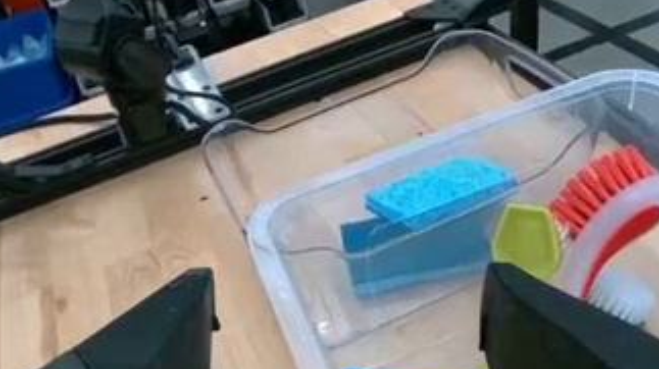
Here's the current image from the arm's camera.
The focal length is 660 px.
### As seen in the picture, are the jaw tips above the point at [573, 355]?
yes

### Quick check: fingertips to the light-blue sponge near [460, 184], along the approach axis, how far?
about 27.2 centimeters

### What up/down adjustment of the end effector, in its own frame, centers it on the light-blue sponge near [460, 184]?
8.6 centimeters down

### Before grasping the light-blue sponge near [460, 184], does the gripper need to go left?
no

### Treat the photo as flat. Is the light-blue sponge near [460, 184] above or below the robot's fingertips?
above

